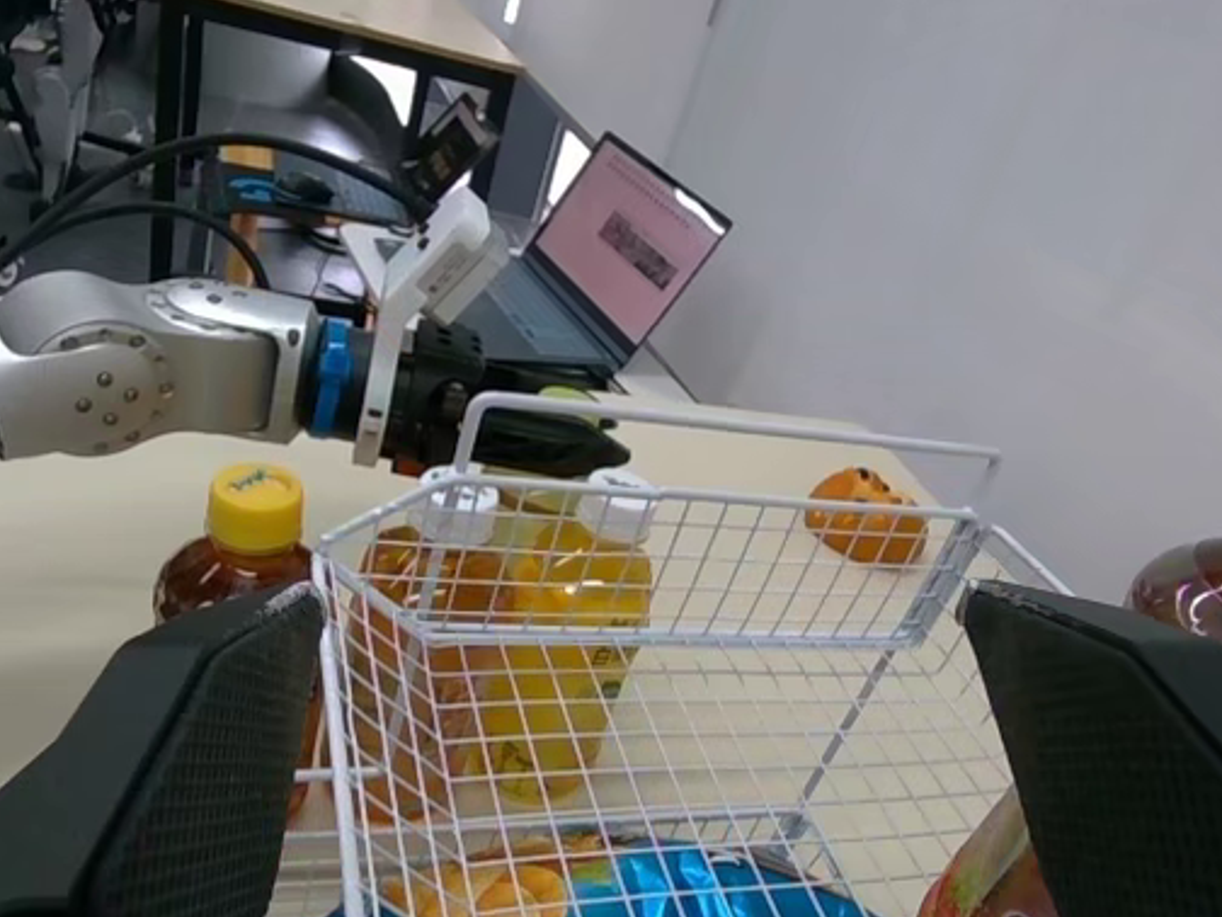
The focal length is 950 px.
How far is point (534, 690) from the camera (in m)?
0.382
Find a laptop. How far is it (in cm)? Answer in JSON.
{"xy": [655, 251], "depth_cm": 116.1}
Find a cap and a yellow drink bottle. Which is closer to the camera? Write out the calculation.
Cap: pixel (258, 496), depth ≈ 30.6 cm
Yellow drink bottle: pixel (585, 578), depth ≈ 35.8 cm
Compare the depths: 30.6 < 35.8
Answer: cap
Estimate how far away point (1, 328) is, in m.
0.324
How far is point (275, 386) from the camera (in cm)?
37.5
